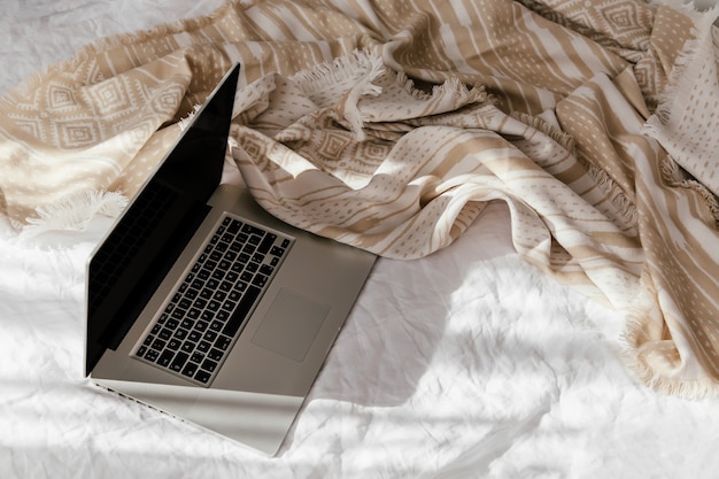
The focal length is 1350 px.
In camera coordinates, the laptop at (216, 295) has a depth of 1.7 metres.
The trackpad lies at roughly 1.7 metres from the camera.
The real-world distance between the laptop at (216, 295) and the spot at pixel (471, 298) is approximately 0.3 metres.
The distance separating the laptop screen at (156, 224) and the trackpad at (291, 324) is roughly 0.2 metres.
From the viewpoint of this photo, the laptop screen at (156, 224) is 1.6 metres away.
Along the camera's viewing axis, the laptop keyboard is 1.7 metres out.
